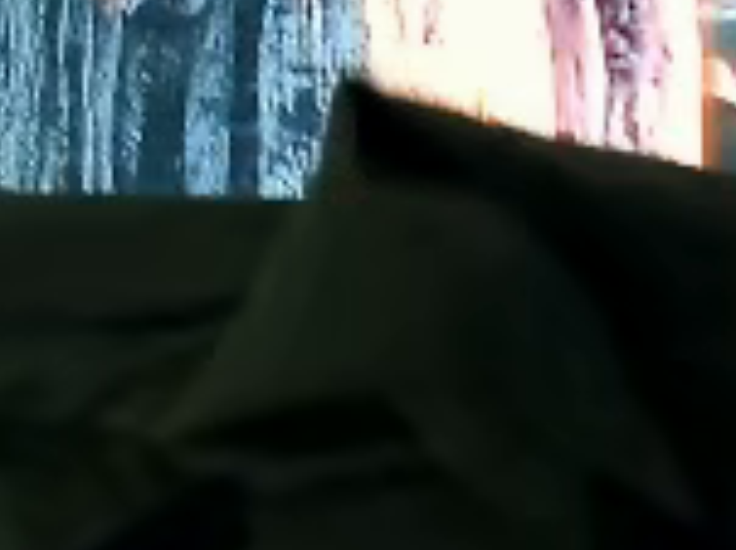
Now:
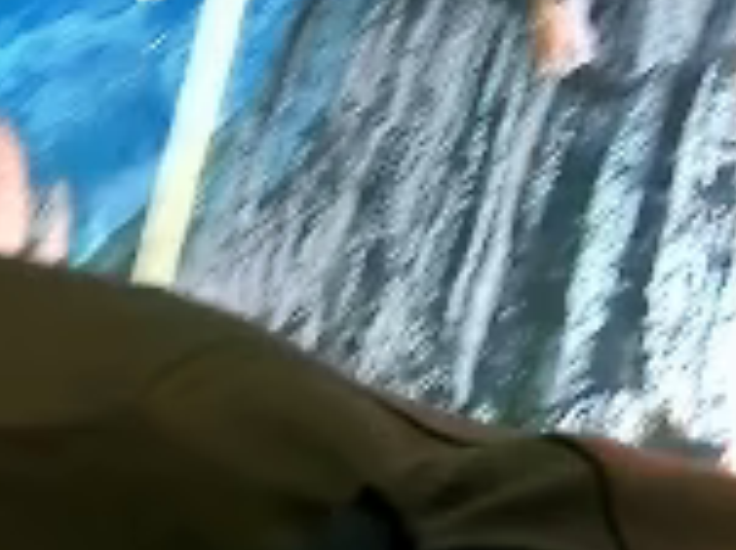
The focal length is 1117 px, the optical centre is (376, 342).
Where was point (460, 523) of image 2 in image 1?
on the gripper
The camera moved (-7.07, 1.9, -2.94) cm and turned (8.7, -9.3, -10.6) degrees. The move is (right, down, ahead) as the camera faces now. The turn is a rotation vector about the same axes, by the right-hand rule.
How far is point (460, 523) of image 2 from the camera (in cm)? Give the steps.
In image 1: it moves with the camera, so can't triangulate
Estimated depth ≈ 14.0 cm
